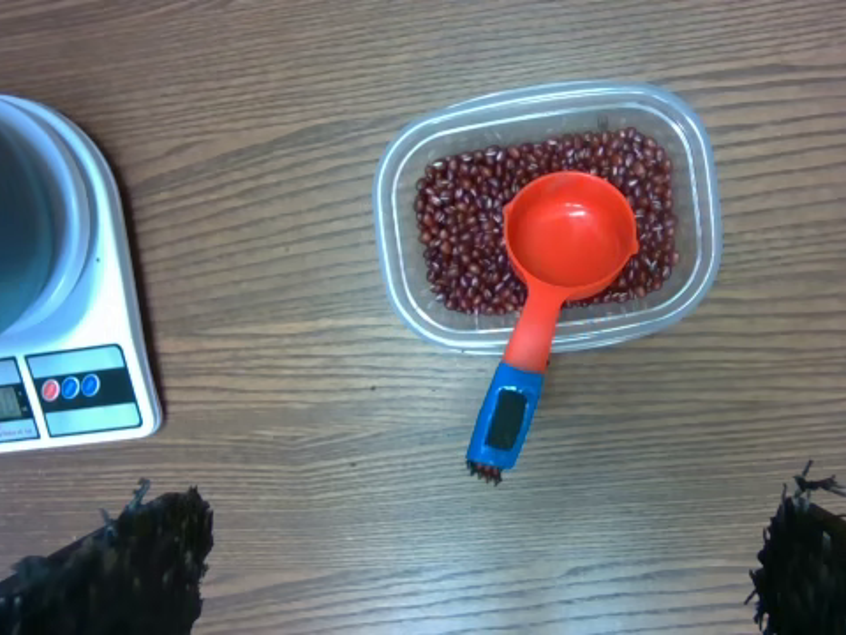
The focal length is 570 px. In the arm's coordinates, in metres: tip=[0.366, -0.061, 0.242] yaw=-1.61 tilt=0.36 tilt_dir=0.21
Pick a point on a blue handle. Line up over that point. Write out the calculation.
Blue handle: pixel (504, 420)
Going straight down, the gripper lands at: (529, 363)
Error right in the picture ≈ -0.010 m
Error up in the picture ≈ -0.024 m
Picture right, in the arm's axes = (cos(yaw), sin(yaw)) = (cos(-1.61), sin(-1.61)) = (-0.039, -0.999)
Picture up, in the arm's axes = (-sin(yaw), cos(yaw)) = (0.999, -0.039)
Move = error right · picture right + error up · picture up = -0.010 · (-0.039, -0.999) + (-0.024) · (0.999, -0.039) = (-0.024, 0.011) m
New position = tip + move = (0.366, -0.061) + (-0.024, 0.011) = (0.342, -0.050) m
Distance to move = √((-0.024)² + 0.011²) = 0.026 m
Lined up before moving (within 0.02 m)? 0.026 ≥ 0.02, so no
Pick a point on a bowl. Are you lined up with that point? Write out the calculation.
Bowl: pixel (524, 115)
Going straight down, the gripper lands at: (529, 363)
Error right in the picture ≈ -0.005 m
Error up in the picture ≈ 0.115 m
Picture right, in the arm's axes = (cos(yaw), sin(yaw)) = (cos(-1.61), sin(-1.61)) = (-0.039, -0.999)
Picture up, in the arm's axes = (-sin(yaw), cos(yaw)) = (0.999, -0.039)
Move = error right · picture right + error up · picture up = -0.005 · (-0.039, -0.999) + 0.115 · (0.999, -0.039) = (0.115, 0.001) m
New position = tip + move = (0.366, -0.061) + (0.115, 0.001) = (0.481, -0.060) m
Distance to move = √(0.115² + 0.001²) = 0.115 m
Lined up (within 0.02 m)? 0.115 ≥ 0.02, so no
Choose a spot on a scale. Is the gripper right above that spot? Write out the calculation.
Scale: pixel (50, 388)
Going straight down, the gripper lands at: (529, 363)
Error right in the picture ≈ -0.307 m
Error up in the picture ≈ -0.036 m
Picture right, in the arm's axes = (cos(yaw), sin(yaw)) = (cos(-1.61), sin(-1.61)) = (-0.039, -0.999)
Picture up, in the arm's axes = (-sin(yaw), cos(yaw)) = (0.999, -0.039)
Move = error right · picture right + error up · picture up = -0.307 · (-0.039, -0.999) + (-0.036) · (0.999, -0.039) = (-0.024, 0.308) m
New position = tip + move = (0.366, -0.061) + (-0.024, 0.308) = (0.342, 0.247) m
Distance to move = √((-0.024)² + 0.308²) = 0.309 m
Lined up (within 0.02 m)? 0.309 ≥ 0.02, so no
